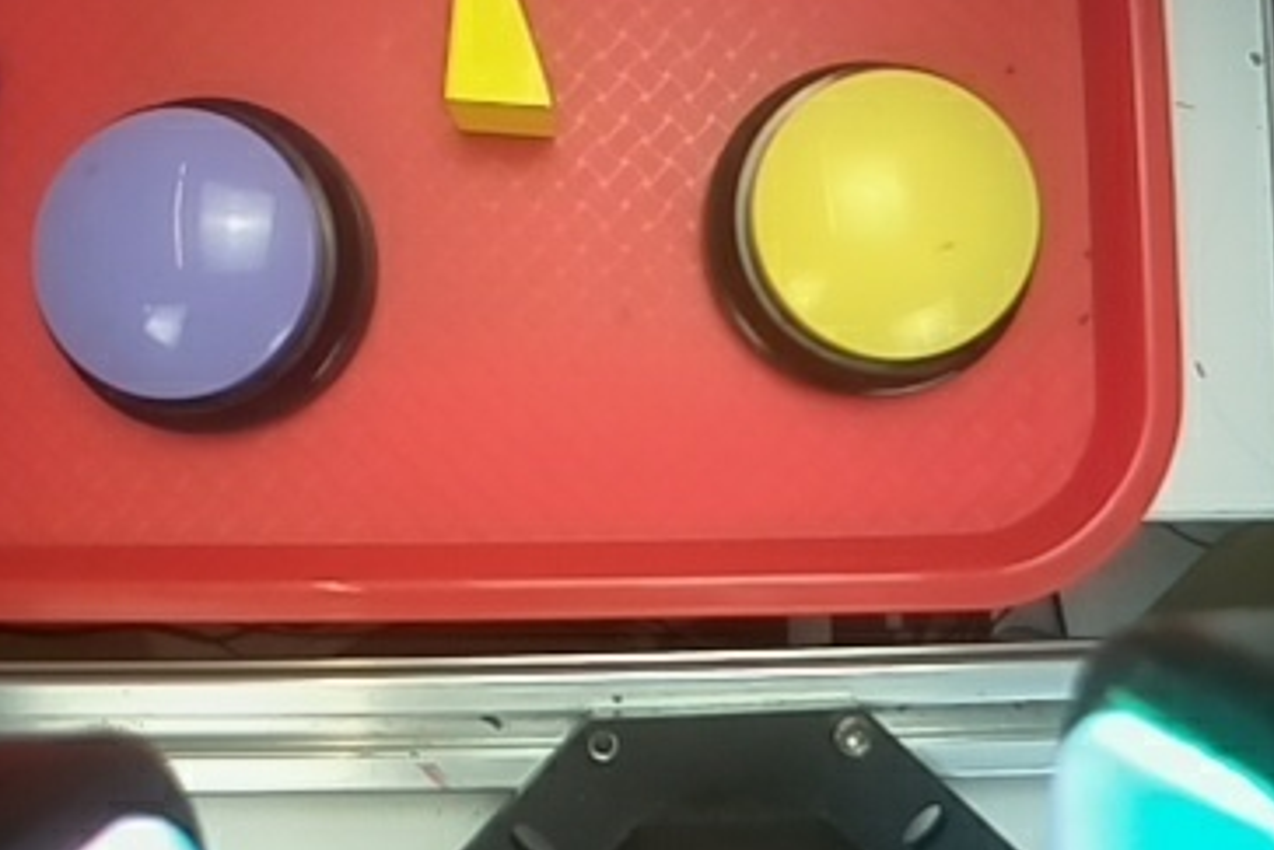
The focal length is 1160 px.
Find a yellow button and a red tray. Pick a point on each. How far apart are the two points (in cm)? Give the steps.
Yellow button: at (880, 225), depth: about 28.1 cm
Red tray: at (631, 540), depth: about 30.4 cm
Offset across the image: about 10.0 cm
Depth offset = 30.4 - 28.1 = 2.3 cm
Straight-line distance = sqrt(offset across the image^2 + depth offset^2) = sqrt(10.0^2 + 2.3^2) = 10.3 cm
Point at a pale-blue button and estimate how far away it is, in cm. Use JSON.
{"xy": [197, 260], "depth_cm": 27.5}
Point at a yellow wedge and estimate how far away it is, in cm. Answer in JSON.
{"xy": [495, 15], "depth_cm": 28.5}
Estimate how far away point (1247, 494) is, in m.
0.321
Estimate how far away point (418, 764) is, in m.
0.291
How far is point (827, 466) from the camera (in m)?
0.308
